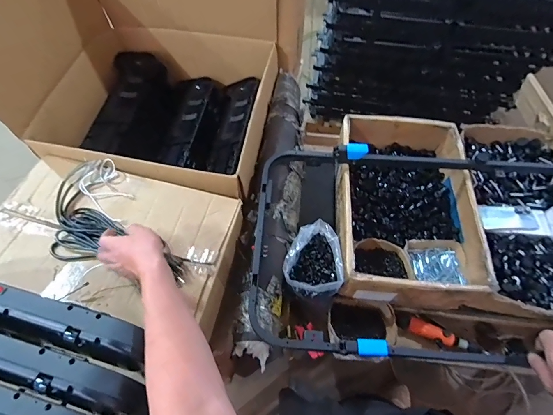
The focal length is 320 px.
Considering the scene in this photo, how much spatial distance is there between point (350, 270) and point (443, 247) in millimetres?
323

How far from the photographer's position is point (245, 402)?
1.26 meters

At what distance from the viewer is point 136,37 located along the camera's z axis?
3.494 ft

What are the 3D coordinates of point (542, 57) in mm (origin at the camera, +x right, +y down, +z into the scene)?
(1189, -669, 1429)

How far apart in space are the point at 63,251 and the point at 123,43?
742mm

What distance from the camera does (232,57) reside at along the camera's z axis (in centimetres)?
106.5

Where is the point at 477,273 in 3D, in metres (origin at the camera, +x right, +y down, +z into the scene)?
(0.500, 0.163, 0.794)

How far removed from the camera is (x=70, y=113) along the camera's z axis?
907 mm

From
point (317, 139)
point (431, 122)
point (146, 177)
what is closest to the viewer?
point (146, 177)

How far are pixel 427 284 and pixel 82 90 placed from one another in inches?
43.51

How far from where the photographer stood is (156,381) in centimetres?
40.8

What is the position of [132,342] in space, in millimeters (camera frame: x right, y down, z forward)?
(-218, 204, 485)

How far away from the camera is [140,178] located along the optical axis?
2.561 feet

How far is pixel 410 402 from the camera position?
1290 mm

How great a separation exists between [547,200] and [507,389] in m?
0.76

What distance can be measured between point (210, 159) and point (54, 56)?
501mm

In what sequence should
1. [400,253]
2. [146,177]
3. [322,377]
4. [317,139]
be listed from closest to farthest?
[146,177] < [400,253] < [317,139] < [322,377]

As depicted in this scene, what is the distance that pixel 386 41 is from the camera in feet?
4.83

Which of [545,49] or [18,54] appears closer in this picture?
[18,54]

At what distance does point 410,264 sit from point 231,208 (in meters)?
0.49

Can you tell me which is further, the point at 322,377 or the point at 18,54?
the point at 322,377

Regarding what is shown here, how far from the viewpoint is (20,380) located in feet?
1.49
